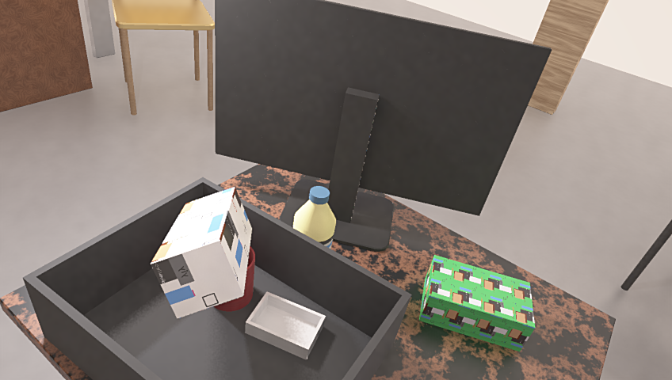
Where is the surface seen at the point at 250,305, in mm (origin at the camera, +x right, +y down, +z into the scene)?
(-135, 183, 731)

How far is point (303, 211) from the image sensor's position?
0.713m

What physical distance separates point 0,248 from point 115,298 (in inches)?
44.11

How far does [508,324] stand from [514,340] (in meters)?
0.035

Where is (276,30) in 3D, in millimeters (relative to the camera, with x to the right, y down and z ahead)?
(-98, -261, 754)

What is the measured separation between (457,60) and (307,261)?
0.395m

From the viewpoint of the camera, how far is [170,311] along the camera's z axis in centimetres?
70.0

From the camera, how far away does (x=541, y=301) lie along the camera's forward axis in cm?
84.0

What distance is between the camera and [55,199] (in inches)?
68.59

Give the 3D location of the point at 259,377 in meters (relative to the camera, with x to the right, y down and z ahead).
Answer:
(-0.106, 0.259, 0.636)

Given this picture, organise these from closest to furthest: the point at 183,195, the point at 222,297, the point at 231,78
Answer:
the point at 222,297 → the point at 183,195 → the point at 231,78

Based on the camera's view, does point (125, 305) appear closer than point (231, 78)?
Yes

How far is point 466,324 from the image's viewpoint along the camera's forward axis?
0.738m

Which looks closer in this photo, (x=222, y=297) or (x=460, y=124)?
(x=222, y=297)

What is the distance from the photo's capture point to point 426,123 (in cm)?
79.8

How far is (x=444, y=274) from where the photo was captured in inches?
30.20

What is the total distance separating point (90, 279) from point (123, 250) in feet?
0.188

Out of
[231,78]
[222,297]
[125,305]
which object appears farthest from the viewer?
[231,78]

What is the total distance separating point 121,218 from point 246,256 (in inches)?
51.17

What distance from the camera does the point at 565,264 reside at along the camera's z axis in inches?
74.28

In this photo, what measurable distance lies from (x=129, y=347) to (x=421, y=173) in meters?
0.554

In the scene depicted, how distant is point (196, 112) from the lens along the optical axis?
7.955ft
